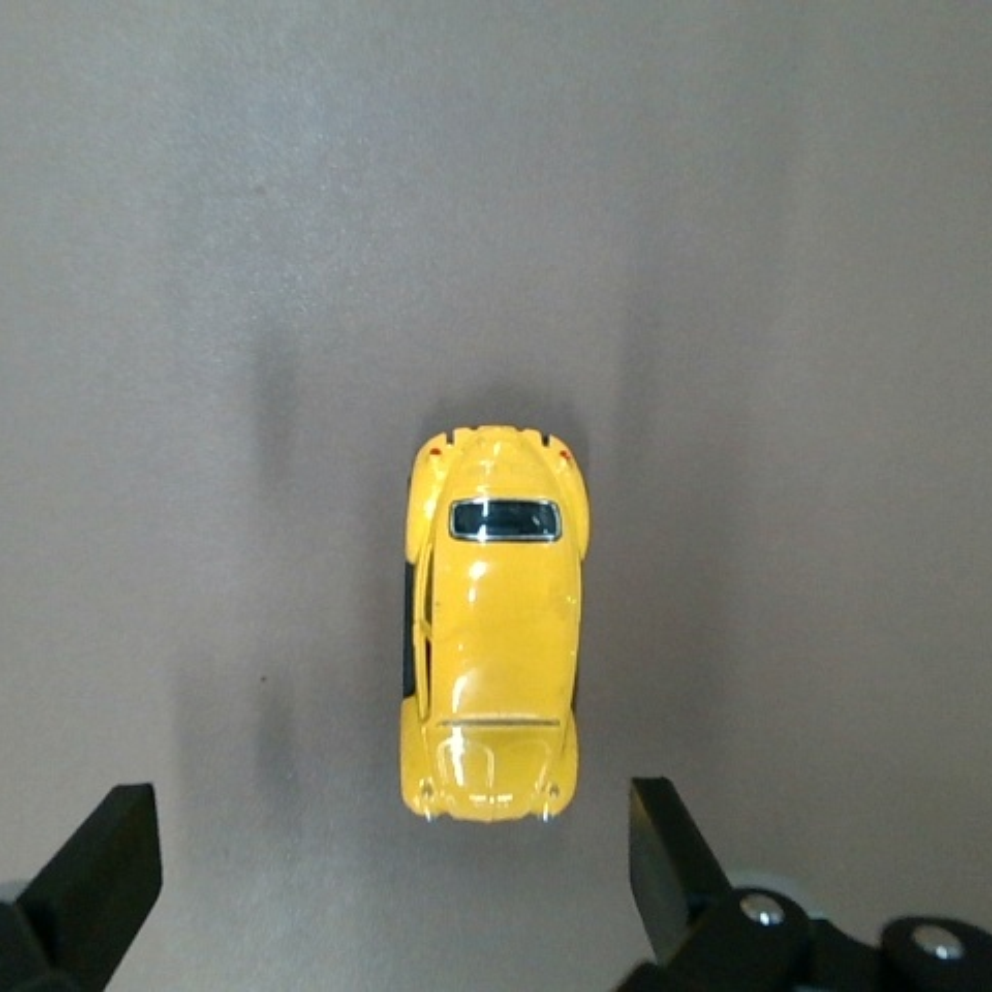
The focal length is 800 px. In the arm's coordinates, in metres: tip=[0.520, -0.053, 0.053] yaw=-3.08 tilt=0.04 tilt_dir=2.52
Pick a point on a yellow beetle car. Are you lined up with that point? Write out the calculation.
Yellow beetle car: at (497, 494)
Going straight down, the gripper lands at: (402, 680)
Gap right in the picture ~ 0.024 m
Gap up in the picture ~ 0.056 m
Picture right, in the arm's axes = (cos(yaw), sin(yaw)) = (cos(-3.08), sin(-3.08)) = (-0.998, -0.062)
Picture up, in the arm's axes = (-sin(yaw), cos(yaw)) = (0.062, -0.998)
Move = gap right * picture right + gap up * picture up = 0.024 * (-0.998, -0.062) + 0.056 * (0.062, -0.998) = (-0.020, -0.057) m
Target = tip + move = (0.520, -0.053) + (-0.020, -0.057) = (0.500, -0.110) m
Length of the move = sqrt((-0.020)**2 + (-0.057)**2) = 0.060 m
Lined up (within 0.02 m)? 0.060 >= 0.02, so no
